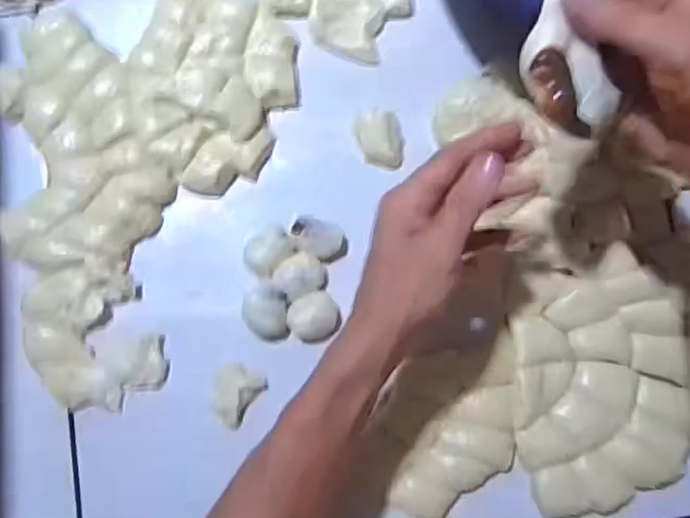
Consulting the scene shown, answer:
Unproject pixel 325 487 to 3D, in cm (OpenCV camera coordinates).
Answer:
(-1.2, 13.3, 36.6)

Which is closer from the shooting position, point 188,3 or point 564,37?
point 564,37

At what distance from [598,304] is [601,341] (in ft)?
0.10

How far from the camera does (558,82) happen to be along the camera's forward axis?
1.058ft

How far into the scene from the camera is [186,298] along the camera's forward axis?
502 mm

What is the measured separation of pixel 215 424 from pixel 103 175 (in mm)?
222

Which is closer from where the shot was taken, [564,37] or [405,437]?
[564,37]

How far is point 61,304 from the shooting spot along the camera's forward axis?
1.548ft

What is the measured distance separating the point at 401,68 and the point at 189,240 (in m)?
0.23

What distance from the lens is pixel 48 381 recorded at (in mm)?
472

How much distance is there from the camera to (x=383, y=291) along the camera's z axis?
348 mm

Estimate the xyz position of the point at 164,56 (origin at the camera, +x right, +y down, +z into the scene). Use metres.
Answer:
(-0.150, -0.168, 0.497)

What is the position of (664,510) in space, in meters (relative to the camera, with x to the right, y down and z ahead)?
(0.238, 0.188, 0.492)

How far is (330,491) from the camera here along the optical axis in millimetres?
369

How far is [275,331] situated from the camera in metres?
0.48

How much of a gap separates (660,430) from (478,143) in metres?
0.28

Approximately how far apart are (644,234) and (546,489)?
0.21 meters

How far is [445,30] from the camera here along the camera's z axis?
51.9 centimetres

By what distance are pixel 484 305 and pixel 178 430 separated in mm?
263

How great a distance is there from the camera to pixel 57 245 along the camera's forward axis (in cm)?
47.2

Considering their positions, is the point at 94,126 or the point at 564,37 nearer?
the point at 564,37
